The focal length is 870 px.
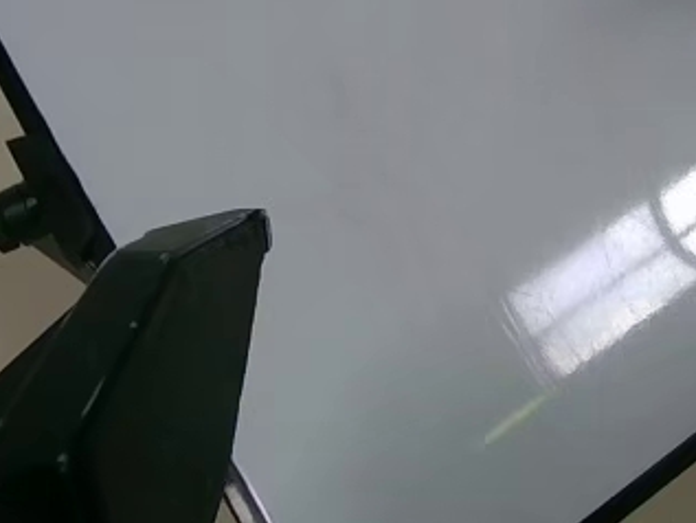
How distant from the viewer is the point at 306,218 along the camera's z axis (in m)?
0.206

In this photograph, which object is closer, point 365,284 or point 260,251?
point 260,251

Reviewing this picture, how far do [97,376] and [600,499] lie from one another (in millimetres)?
147

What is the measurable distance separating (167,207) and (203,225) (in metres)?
0.111

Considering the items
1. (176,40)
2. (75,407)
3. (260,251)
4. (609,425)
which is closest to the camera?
(75,407)

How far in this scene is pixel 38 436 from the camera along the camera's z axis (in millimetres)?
66

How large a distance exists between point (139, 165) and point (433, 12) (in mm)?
82

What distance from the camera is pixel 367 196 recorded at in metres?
0.207

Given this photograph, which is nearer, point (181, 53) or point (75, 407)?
point (75, 407)

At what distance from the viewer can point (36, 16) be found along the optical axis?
22.1cm

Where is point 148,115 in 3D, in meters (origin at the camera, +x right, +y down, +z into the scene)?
(-0.047, -0.035, 0.213)

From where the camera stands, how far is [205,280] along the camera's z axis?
86 mm

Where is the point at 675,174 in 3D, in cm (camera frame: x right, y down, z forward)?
(8.2, -2.1, 20.8)

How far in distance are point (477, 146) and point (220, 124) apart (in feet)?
0.204

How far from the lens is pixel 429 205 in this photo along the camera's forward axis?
207mm

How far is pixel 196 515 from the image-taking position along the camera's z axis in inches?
3.35

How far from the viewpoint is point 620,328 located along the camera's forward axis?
0.648 ft

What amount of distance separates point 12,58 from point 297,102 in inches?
2.71

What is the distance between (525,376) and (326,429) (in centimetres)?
4.5

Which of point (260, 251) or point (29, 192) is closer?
point (260, 251)

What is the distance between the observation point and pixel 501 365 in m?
0.196

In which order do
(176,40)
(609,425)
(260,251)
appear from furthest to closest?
(176,40)
(609,425)
(260,251)

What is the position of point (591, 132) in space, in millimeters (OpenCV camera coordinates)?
(61, -32, 211)
